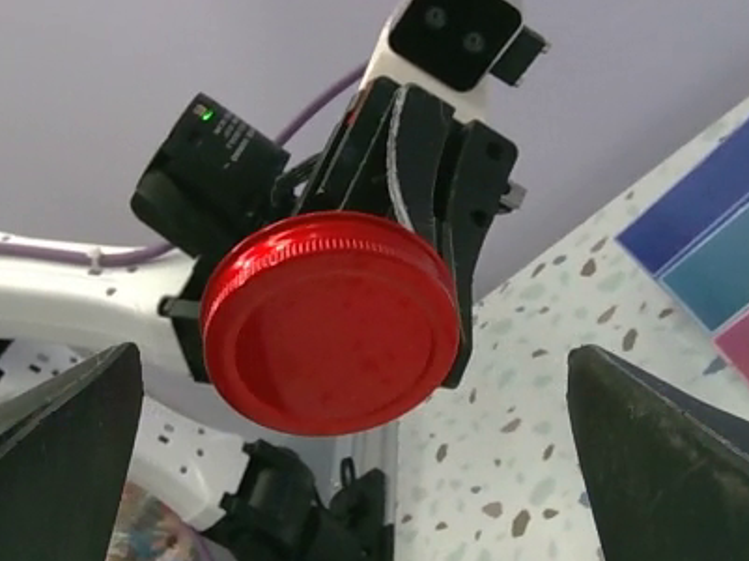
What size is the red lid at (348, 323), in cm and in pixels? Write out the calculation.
Physical size: about 6.0 cm
Opposite edges: (202, 323), (458, 323)
Apparent size = 458 - 202 = 256 px
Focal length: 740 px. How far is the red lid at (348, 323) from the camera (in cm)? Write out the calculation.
Distance from the camera = focal length * physical size / apparent size = 740 * 6.0 / 256 = 17.3 cm
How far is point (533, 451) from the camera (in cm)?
56.6
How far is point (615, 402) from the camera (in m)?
0.122
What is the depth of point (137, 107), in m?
0.717
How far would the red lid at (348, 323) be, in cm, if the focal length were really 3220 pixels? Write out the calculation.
Distance from the camera = focal length * physical size / apparent size = 3220 * 6.0 / 256 = 75.5 cm
